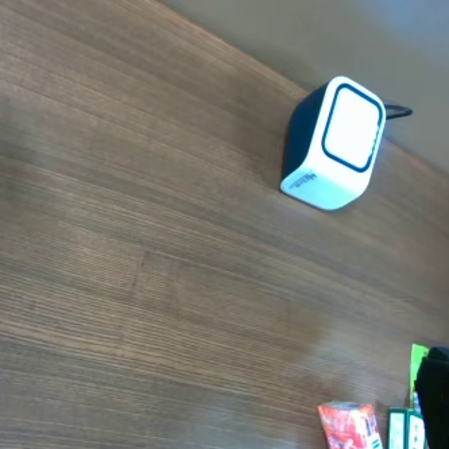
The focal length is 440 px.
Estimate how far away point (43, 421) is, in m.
0.316
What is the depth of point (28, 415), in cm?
31.2
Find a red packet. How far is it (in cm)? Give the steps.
Location: (347, 418)
Edge pixels: (327, 436), (377, 425)
Size in pixels = √((377 − 327)² + (436 − 425)²) = 51 px
Actual size ≈ 5.0 cm
Depth = focal length × actual size / size in pixels = 440 × 5.0 / 51 = 43.1 cm
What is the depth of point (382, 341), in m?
0.510
